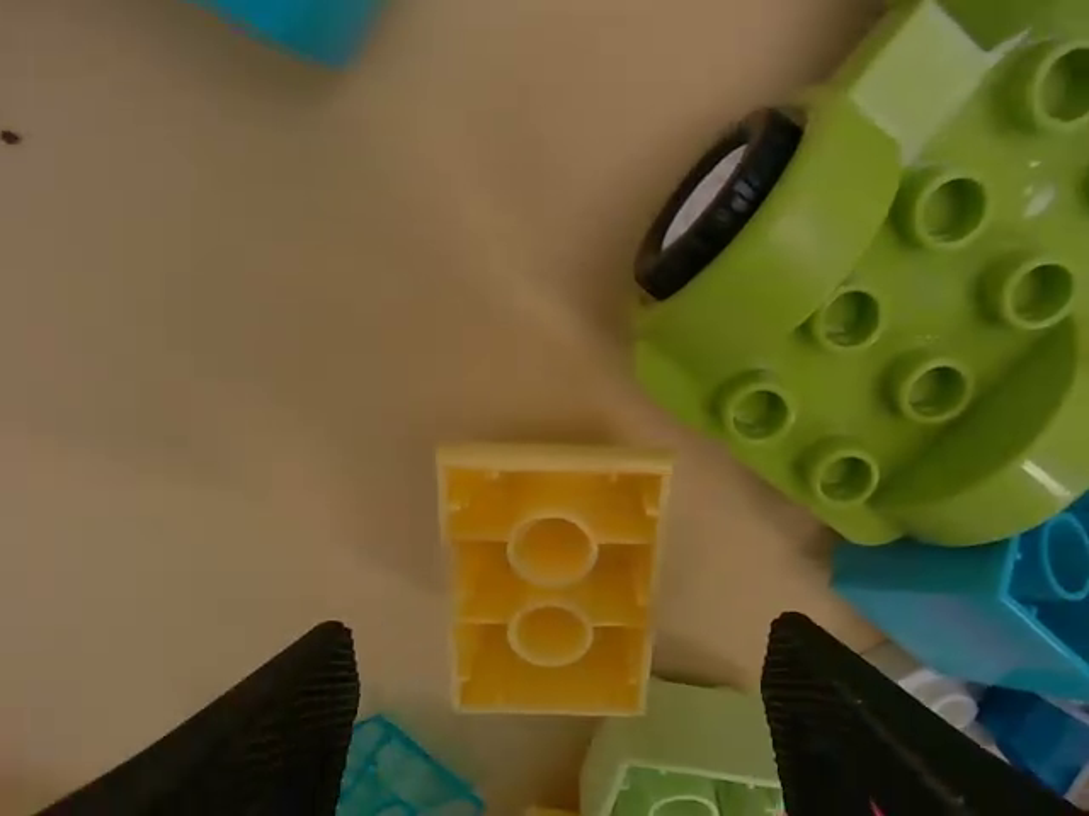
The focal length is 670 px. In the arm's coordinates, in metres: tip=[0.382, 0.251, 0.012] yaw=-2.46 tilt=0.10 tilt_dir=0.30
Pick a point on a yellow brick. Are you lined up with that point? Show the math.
Yellow brick: pixel (552, 583)
Where the gripper would land: (567, 616)
Error right in the picture ≈ -0.002 m
Error up in the picture ≈ 0.005 m
Picture right, in the arm's axes = (cos(yaw), sin(yaw)) = (cos(-2.46), sin(-2.46)) = (-0.777, -0.630)
Picture up, in the arm's axes = (-sin(yaw), cos(yaw)) = (0.630, -0.777)
Move = error right · picture right + error up · picture up = -0.002 · (-0.777, -0.630) + 0.005 · (0.630, -0.777) = (0.005, -0.003) m
Target = tip + move = (0.382, 0.251) + (0.005, -0.003) = (0.387, 0.248) m
Distance to move = √(0.005² + (-0.003)²) = 0.006 m
Lined up (within 0.02 m)? 0.006 < 0.02, so yes
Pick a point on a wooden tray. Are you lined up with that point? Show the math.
Wooden tray: pixel (222, 340)
Where the gripper would land: (567, 616)
Error right in the picture ≈ -0.058 m
Error up in the picture ≈ 0.037 m
Picture right, in the arm's axes = (cos(yaw), sin(yaw)) = (cos(-2.46), sin(-2.46)) = (-0.777, -0.630)
Picture up, in the arm's axes = (-sin(yaw), cos(yaw)) = (0.630, -0.777)
Move = error right · picture right + error up · picture up = -0.058 · (-0.777, -0.630) + 0.037 · (0.630, -0.777) = (0.068, 0.008) m
Target = tip + move = (0.382, 0.251) + (0.068, 0.008) = (0.450, 0.259) m
Distance to move = √(0.068² + 0.008²) = 0.068 m
Lined up (within 0.02 m)? 0.068 ≥ 0.02, so no
